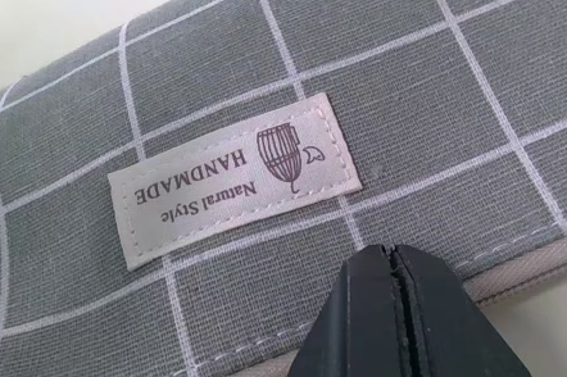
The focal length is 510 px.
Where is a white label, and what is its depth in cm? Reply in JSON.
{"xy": [281, 160], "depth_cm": 11.1}
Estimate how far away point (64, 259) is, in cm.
11.4
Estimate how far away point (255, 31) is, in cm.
12.7
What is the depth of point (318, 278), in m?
0.100
